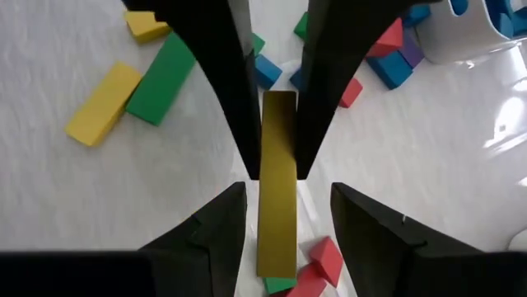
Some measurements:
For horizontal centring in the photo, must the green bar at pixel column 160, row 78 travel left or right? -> Right.
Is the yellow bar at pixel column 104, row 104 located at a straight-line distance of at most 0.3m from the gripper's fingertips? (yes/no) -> Yes.
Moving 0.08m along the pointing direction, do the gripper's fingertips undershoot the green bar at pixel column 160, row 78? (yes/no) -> Yes.
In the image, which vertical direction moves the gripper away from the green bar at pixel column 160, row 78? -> Down.
